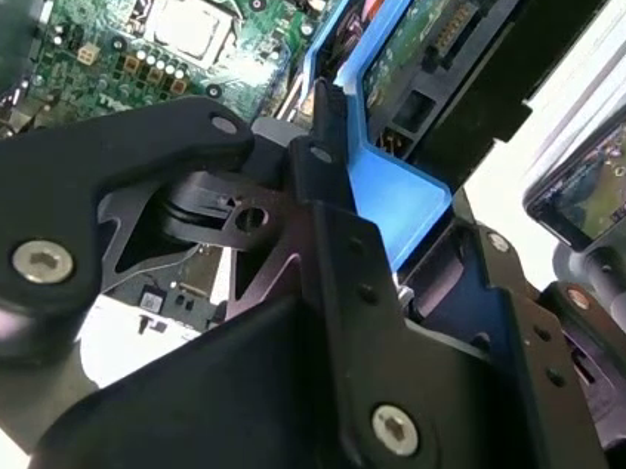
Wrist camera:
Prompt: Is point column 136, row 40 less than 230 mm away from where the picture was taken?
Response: No.

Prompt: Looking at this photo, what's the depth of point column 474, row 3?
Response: It's roughly 113 mm from the lens.

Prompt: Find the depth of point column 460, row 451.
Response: Point column 460, row 451 sits about 75 mm away.

